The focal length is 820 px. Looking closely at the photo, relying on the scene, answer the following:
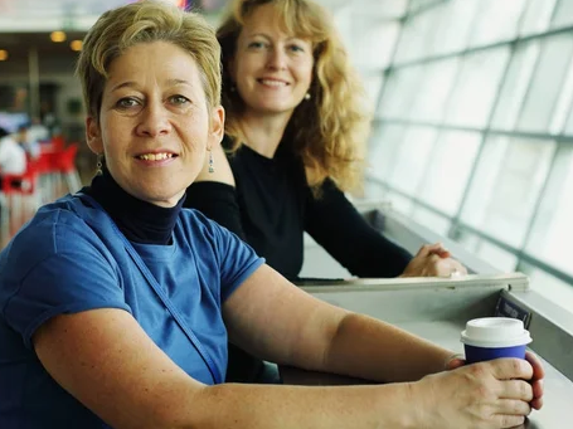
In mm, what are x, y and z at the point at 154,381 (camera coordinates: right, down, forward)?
(-173, 220, 1085)

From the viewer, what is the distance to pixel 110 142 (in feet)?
4.37

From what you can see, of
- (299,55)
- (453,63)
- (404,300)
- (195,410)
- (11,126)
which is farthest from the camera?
(11,126)

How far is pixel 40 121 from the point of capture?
18131mm

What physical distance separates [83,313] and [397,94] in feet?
28.3

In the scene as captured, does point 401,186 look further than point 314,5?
Yes

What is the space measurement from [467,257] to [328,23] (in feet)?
2.54

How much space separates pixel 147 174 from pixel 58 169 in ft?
35.8

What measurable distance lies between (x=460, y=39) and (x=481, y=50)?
875 mm

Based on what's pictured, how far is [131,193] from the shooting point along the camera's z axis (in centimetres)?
134

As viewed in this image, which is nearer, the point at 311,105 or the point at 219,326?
the point at 219,326

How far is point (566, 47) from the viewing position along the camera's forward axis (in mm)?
5142

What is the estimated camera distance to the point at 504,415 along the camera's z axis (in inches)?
44.7

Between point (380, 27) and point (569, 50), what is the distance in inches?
195

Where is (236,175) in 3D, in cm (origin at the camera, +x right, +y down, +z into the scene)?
(-13, -10, 218)

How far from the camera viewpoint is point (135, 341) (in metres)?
1.11

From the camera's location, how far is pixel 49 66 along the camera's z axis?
19247mm

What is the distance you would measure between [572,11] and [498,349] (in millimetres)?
4483

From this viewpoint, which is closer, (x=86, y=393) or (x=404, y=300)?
(x=86, y=393)

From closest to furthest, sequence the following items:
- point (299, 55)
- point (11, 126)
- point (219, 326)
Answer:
point (219, 326)
point (299, 55)
point (11, 126)

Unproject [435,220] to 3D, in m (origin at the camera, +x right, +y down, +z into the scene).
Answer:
(1.24, 0.05, 6.80)

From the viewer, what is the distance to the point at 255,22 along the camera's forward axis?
231 centimetres

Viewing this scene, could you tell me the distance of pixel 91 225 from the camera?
49.3 inches
